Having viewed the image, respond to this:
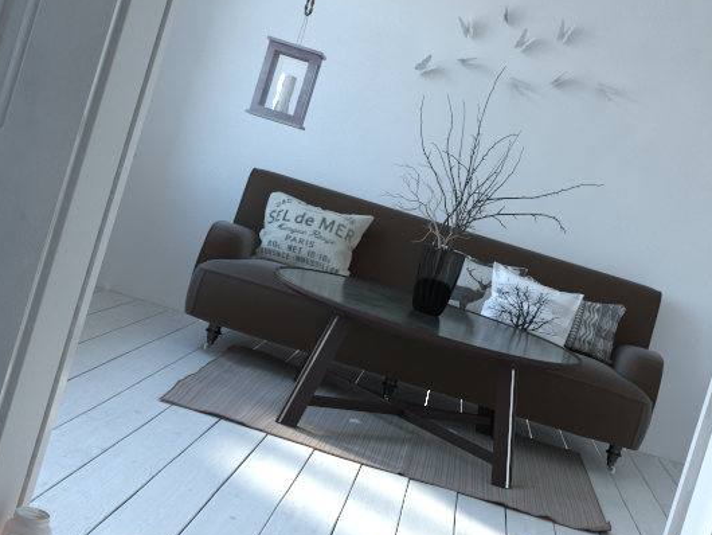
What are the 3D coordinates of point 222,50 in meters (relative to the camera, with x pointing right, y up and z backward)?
(-0.68, 1.12, -6.18)

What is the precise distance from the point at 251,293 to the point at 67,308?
2.86 meters

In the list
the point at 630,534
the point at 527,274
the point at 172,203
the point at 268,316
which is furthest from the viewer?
the point at 172,203

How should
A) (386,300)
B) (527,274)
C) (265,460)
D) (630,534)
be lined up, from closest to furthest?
(265,460) → (630,534) → (386,300) → (527,274)

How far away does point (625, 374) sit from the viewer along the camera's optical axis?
533 cm

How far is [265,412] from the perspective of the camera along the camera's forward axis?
4.56 metres

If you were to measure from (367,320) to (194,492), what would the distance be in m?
1.12

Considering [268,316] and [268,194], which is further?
[268,194]

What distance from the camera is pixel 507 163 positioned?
6.07 m

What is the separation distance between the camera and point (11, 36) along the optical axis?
2.11 metres

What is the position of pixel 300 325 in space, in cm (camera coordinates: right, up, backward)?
(-24, -25, -522)

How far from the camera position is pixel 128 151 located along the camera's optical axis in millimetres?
2458

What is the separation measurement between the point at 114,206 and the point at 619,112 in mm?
4030

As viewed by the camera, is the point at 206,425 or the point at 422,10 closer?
the point at 206,425

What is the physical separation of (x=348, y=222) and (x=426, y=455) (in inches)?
59.6

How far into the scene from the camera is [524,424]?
5929mm

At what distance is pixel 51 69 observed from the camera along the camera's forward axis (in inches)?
82.9

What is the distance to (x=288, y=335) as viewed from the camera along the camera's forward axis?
523cm

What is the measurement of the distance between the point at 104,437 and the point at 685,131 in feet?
11.7

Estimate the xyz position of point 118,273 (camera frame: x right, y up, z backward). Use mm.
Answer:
(-1217, -28, -6301)

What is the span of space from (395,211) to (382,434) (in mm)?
1518

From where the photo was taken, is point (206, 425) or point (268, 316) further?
point (268, 316)

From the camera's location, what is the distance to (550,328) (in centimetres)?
550
